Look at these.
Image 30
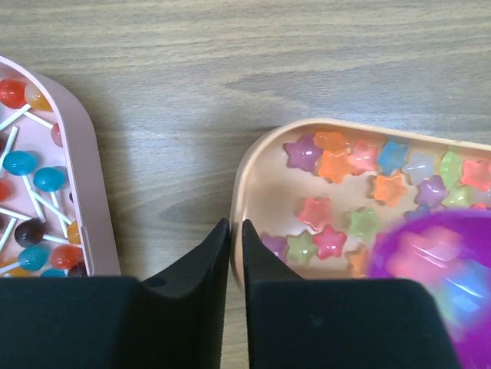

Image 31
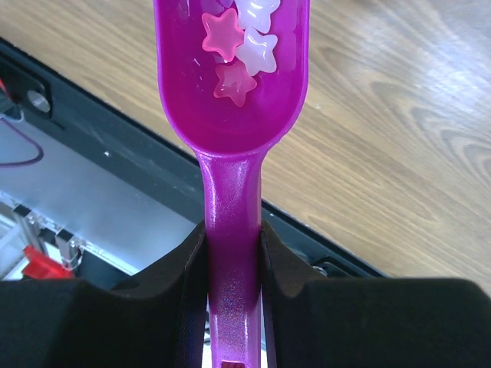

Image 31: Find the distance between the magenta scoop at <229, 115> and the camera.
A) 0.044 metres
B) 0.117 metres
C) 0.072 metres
B

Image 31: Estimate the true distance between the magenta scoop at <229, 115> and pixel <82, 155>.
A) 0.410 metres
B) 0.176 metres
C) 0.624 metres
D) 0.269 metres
A

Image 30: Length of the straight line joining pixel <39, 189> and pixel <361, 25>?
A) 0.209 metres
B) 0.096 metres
A

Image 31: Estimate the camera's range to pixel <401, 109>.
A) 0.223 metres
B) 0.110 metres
A

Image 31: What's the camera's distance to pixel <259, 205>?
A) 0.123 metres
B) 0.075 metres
A

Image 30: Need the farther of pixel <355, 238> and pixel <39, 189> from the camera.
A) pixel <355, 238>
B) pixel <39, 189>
A

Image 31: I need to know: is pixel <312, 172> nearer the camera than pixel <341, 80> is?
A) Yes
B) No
B

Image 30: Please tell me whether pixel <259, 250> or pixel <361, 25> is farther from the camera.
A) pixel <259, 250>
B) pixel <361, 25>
B

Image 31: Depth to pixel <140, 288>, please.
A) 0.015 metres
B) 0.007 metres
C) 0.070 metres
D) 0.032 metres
C

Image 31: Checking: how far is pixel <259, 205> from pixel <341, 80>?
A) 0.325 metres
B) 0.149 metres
B

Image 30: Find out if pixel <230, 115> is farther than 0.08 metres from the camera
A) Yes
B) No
A

